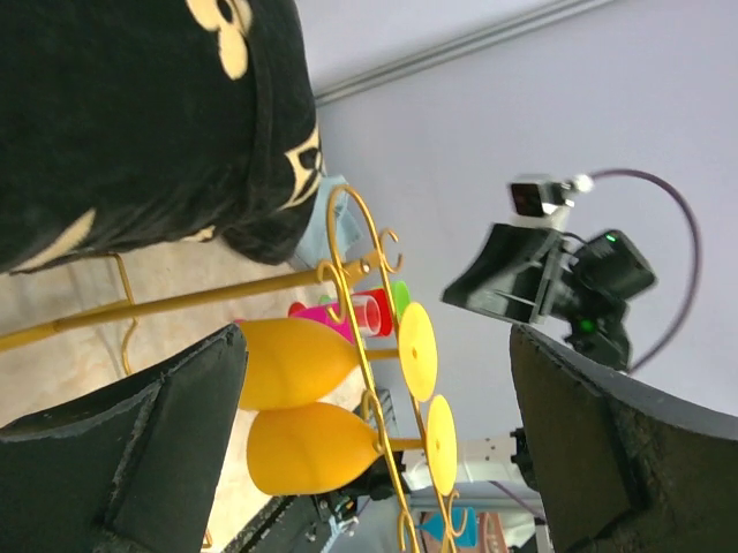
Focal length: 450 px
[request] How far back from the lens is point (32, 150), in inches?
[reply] 10.2in
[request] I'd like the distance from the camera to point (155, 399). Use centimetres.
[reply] 9.0cm
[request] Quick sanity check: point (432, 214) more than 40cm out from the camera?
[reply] yes
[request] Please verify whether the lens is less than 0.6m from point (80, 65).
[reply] yes
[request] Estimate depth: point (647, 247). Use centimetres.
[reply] 89.3cm
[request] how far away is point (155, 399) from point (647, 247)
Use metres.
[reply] 0.999m
